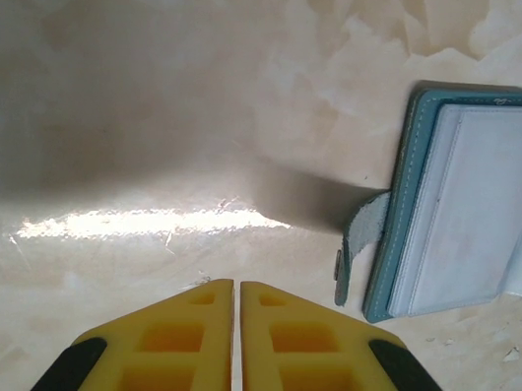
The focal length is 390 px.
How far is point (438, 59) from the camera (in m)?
0.142
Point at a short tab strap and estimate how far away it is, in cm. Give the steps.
Pixel: (359, 231)
Edges: (336, 282), (385, 190)
Apparent span = sqrt((385 - 336)^2 + (282 - 190)^2) = 104 px
Physical span ≈ 4.2 cm
Distance from the camera = focal length * physical span / apparent span = 390 * 4.2 / 104 = 15.8 cm
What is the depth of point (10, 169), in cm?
10.6
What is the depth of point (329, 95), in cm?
13.2
